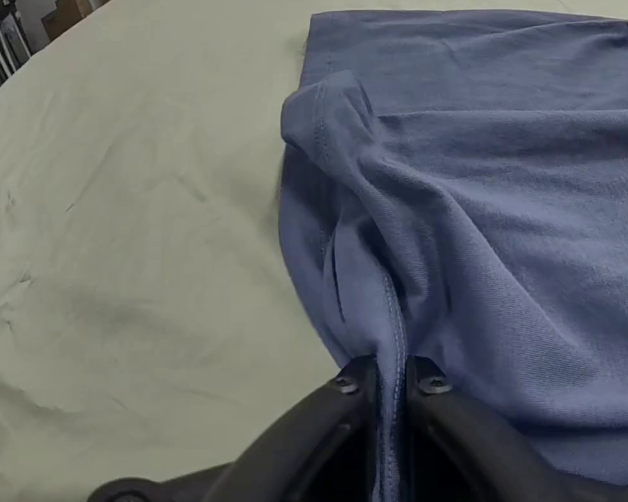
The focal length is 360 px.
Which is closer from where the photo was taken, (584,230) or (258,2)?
(584,230)

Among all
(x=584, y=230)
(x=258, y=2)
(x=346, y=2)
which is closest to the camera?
(x=584, y=230)

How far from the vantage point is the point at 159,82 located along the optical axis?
266 mm

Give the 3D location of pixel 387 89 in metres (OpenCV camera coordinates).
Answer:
(0.044, -0.103, 0.212)

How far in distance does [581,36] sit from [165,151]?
0.28 meters

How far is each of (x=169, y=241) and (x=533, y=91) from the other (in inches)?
9.00

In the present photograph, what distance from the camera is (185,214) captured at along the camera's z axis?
161mm

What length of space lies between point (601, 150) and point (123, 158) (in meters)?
0.28

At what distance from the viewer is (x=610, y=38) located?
6.41 inches

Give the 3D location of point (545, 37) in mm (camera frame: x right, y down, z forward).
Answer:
(150, -143, 177)

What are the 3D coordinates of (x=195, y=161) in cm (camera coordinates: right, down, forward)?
(-6.4, -4.5, 18.3)

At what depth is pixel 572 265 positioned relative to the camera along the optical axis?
0.432 ft

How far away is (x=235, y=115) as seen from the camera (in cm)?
20.2

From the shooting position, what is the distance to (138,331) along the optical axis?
131 millimetres

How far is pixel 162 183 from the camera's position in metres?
0.18

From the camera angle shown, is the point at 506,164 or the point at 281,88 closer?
the point at 506,164

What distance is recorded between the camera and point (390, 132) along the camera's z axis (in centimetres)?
19.1

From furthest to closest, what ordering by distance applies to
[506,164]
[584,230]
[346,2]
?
[346,2], [506,164], [584,230]

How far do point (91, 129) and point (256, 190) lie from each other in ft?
0.60

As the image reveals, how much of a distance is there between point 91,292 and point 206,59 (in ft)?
0.71

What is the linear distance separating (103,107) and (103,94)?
0.119ft

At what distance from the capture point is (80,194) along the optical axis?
19.5 centimetres
